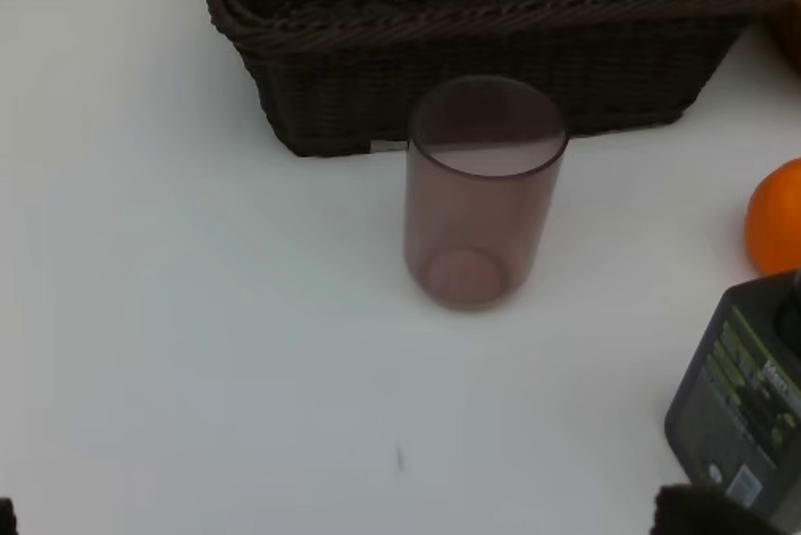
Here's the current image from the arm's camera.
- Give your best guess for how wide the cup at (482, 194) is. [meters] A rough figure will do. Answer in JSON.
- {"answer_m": 0.06}
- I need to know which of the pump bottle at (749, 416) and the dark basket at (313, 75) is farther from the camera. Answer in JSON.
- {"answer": "dark basket"}
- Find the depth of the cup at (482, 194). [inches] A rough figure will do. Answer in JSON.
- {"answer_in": 16}
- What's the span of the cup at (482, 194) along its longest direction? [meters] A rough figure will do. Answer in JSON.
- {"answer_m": 0.11}
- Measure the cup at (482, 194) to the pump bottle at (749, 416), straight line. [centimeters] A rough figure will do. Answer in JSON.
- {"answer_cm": 13}
